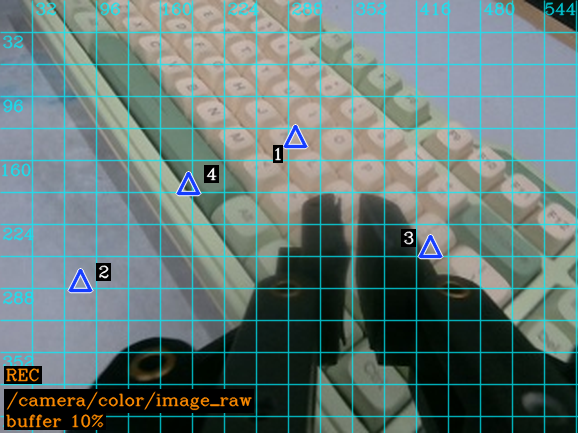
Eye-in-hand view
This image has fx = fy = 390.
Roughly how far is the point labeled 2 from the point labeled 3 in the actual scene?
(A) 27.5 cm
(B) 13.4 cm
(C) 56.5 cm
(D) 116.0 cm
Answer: (B)
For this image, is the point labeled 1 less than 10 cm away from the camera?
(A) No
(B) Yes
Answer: (A)
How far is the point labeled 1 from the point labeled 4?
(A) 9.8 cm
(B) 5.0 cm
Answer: (B)
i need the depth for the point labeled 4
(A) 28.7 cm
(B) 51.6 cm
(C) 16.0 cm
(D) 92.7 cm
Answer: (C)
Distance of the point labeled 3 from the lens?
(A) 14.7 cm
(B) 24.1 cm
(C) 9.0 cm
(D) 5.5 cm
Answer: (A)
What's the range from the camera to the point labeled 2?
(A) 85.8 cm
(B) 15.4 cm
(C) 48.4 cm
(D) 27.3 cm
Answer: (B)
